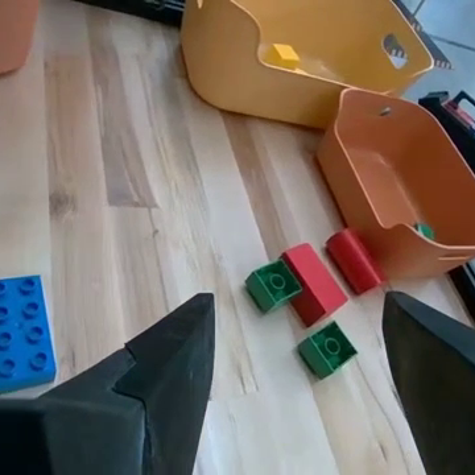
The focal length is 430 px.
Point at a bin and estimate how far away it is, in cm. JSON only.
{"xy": [403, 184], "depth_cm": 52.9}
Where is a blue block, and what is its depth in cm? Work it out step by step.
Position in the image: (21, 358)
Opposite edges: (9, 279), (25, 387)
Size in pixels = √((25 - 9)² + (387 - 279)²) = 109 px
Real size ≈ 6.5 cm
Depth = focal length × real size / size in pixels = 430 × 6.5 / 109 = 25.6 cm
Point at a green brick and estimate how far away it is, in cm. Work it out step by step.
Position in the image: (326, 350)
Opposite edges: (308, 363), (345, 338)
Size in pixels = √((345 - 308)² + (363 - 338)²) = 45 px
Real size ≈ 3.7 cm
Depth = focal length × real size / size in pixels = 430 × 3.7 / 45 = 35.4 cm
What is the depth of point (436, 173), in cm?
49.6
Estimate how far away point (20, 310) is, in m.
0.250
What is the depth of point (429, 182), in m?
0.502
